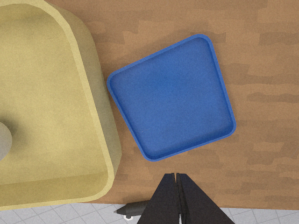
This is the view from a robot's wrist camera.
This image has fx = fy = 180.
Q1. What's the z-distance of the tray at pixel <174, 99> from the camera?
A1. Roughly 194 millimeters.

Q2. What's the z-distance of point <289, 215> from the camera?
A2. Roughly 249 millimeters.

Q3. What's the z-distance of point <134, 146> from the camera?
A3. Roughly 220 millimeters.

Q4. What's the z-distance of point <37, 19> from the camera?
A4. Roughly 172 millimeters.

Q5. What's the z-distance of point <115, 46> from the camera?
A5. Roughly 181 millimeters.

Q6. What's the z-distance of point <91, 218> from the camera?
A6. Roughly 266 millimeters.

